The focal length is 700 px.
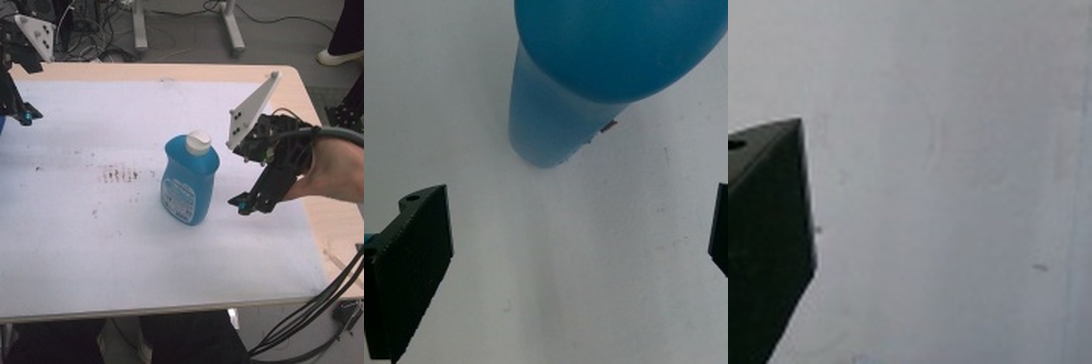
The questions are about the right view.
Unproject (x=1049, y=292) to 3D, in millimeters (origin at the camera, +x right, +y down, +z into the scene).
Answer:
(56, 44, 276)

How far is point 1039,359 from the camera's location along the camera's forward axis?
28.3 centimetres

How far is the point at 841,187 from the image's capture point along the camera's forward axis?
0.308 meters

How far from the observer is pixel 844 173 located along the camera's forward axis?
1.005 ft

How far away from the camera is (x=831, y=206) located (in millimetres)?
311

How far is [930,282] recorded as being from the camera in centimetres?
29.7

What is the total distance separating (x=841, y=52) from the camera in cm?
29.8

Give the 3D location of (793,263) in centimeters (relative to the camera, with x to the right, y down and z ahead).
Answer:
(-1.7, 1.2, 11.1)

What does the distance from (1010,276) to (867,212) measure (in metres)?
0.068

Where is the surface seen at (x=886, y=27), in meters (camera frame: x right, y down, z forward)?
(-0.009, -0.064, 0.287)

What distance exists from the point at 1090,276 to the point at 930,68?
0.105 meters

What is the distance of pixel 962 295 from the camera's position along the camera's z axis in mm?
292

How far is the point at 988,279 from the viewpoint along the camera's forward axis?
0.286 m

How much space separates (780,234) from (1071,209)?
7.20 inches

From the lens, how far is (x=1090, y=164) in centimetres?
26.1

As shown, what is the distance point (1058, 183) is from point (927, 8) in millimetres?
88
